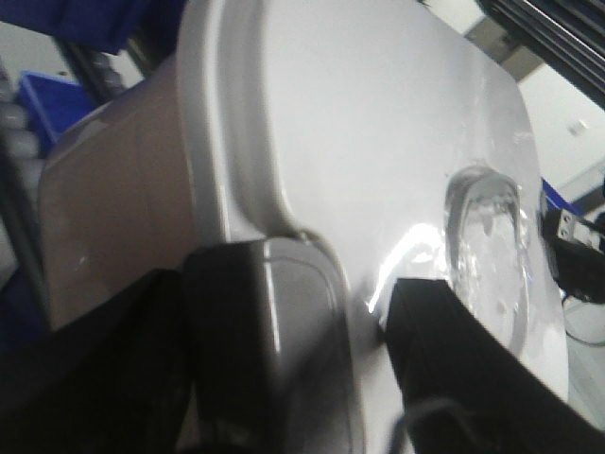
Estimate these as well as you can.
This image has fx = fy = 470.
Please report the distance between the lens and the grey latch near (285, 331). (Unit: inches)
Approximately 3.7 inches.
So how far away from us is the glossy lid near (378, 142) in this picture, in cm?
13.8 centimeters.
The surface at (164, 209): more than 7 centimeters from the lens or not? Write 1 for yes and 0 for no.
1
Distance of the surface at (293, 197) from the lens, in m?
Depth: 0.108 meters.
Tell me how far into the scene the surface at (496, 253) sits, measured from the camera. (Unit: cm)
Its depth is about 19.3 centimeters.
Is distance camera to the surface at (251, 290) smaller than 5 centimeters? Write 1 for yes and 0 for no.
0
